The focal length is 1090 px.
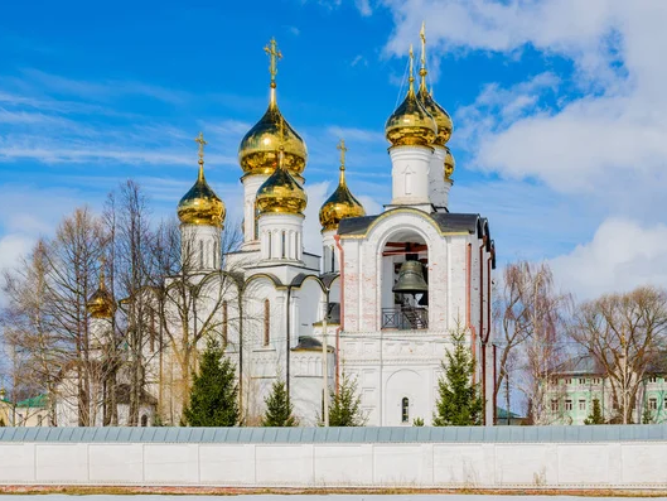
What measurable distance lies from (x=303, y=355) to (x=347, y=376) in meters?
3.36

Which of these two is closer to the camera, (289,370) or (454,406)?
(454,406)

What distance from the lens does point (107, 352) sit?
3258cm

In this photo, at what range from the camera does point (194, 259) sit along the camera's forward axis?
1479 inches

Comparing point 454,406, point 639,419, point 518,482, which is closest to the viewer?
point 518,482

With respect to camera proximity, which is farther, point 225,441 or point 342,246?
point 342,246

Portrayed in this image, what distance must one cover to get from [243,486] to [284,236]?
48.1 feet

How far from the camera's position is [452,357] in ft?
99.5

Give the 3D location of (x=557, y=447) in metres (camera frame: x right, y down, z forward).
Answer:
(4.49, 3.93, 21.87)

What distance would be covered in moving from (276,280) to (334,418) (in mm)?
7240

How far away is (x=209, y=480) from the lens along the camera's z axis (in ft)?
74.6

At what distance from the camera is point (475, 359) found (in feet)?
101

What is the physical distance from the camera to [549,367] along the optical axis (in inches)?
1686

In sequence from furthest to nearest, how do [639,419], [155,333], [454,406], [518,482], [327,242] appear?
[639,419]
[327,242]
[155,333]
[454,406]
[518,482]

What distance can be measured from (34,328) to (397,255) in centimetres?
1151

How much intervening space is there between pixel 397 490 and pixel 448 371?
7.61 meters

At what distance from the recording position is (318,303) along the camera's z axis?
36437 mm

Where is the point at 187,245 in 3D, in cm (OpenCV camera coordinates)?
(-473, -16, 3537)

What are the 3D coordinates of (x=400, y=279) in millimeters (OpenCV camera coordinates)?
(1983, 861, 32441)

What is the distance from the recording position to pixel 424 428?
74.4 ft

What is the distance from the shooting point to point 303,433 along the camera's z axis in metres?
22.7

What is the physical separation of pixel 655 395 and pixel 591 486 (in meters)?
38.4

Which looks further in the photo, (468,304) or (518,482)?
(468,304)
